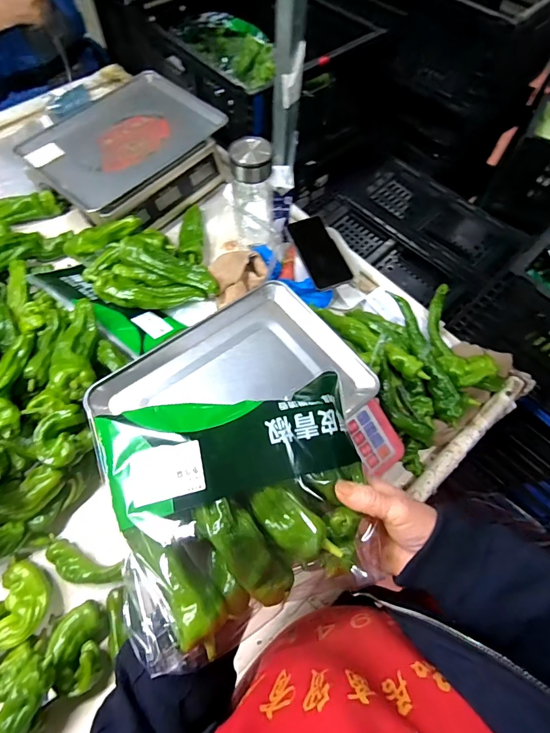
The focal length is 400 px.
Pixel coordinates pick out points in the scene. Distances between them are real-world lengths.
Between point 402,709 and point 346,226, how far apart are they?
0.880m

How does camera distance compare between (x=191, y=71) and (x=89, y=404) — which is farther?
(x=191, y=71)

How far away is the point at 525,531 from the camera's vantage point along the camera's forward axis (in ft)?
2.711

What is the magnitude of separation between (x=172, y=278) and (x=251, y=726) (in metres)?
0.594

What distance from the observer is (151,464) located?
1.061 ft

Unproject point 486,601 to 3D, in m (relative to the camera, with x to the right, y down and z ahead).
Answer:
(0.166, 0.184, 0.313)

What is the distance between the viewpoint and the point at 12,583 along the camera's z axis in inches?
18.99

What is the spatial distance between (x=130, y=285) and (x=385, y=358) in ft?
1.421

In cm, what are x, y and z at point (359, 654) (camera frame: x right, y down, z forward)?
(6.5, 21.9, 30.5)

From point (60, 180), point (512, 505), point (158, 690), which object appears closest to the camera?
point (158, 690)

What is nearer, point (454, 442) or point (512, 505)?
point (454, 442)

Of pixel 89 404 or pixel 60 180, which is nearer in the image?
pixel 89 404

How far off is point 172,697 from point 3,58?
1202 mm

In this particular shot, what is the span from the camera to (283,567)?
0.315 metres

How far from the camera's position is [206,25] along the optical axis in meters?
1.027

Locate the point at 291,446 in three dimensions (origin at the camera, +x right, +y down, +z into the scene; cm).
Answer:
(1.4, 6.7, 33.6)

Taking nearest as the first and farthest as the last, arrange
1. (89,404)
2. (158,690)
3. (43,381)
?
(158,690)
(89,404)
(43,381)

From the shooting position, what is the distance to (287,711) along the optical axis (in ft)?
0.817

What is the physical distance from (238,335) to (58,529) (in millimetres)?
364

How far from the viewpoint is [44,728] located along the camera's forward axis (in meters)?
0.461

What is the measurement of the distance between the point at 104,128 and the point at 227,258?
0.366m

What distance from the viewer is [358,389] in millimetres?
534

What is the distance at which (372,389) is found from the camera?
1.737ft
